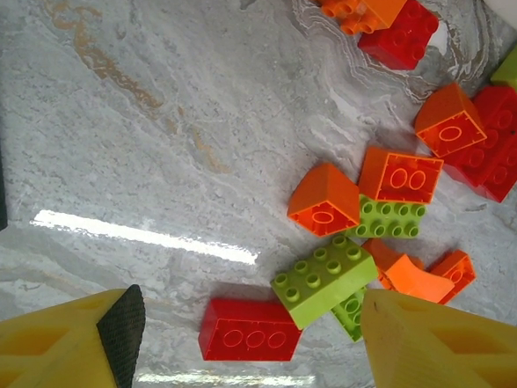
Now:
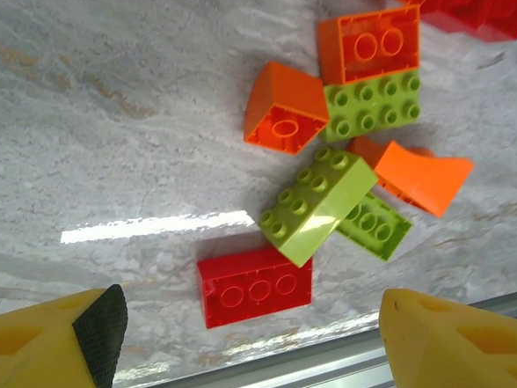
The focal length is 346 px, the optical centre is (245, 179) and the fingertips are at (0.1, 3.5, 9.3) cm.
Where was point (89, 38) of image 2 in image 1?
[205, 101]
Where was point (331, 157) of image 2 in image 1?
[346, 247]
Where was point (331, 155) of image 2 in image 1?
[347, 245]
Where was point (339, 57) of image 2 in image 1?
[379, 179]
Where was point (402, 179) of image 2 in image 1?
[403, 283]
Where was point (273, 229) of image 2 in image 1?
[287, 292]
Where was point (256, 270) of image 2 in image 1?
[258, 321]
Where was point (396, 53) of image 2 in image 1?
[417, 188]
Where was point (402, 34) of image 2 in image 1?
[425, 177]
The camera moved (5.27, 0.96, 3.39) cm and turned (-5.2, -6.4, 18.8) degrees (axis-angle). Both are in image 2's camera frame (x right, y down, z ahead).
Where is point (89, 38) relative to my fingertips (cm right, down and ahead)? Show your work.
Same point in image 1: (205, 101)
Lens distortion: small
Corrected for the turn = (205, 101) rotated by (5.2, 6.4, -18.8) degrees = (214, 80)
Shift in x = 214 - 89 = 125 px
Pixels from centre = 214 - 245 = -31 px
Depth = (focal length · move right - pixels from centre · move ahead) / shift = (346 · 5.27 - (-31) · 3.39) / 125 = (1823.42 - (-105.09)) / 125 = 1928.51 / 125 = 15.4 cm
Right of the camera = (x - centre x) · depth / focal length = (89 - 245) · 15.4 / 346 = -6.9 cm
Down from the camera = (y - centre y) · depth / focal length = (38 - 179) · 15.4 / 346 = -6.3 cm
From the fingertips = (right, down, depth) - fingertips = (-6.9, -6.3, 15.4) - (0.1, 3.5, 9.3) = (-7.0, -9.8, 6.1) cm
Would the fingertips close on that exact spot? no
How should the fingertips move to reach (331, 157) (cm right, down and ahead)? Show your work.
Same point in image 1: (346, 247)
Lens distortion: small
Corrected for the turn = (346, 247) rotated by (5.2, 6.4, -18.8) degrees = (400, 174)
Shift in x = 400 - 331 = 69 px
Pixels from centre = 400 - 245 = 155 px
Depth = (focal length · move right - pixels from centre · move ahead) / shift = (346 · 5.27 - 155 · 3.39) / 69 = (1823.42 - 525.45) / 69 = 1297.97 / 69 = 18.8 cm
Right of the camera = (x - centre x) · depth / focal length = (331 - 245) · 18.8 / 346 = 4.7 cm
Down from the camera = (y - centre y) · depth / focal length = (157 - 179) · 18.8 / 346 = -1.2 cm
From the fingertips = (right, down, depth) - fingertips = (4.7, -1.2, 18.8) - (0.1, 3.5, 9.3) = (4.6, -4.7, 9.5) cm
Would the fingertips close on that exact spot? no
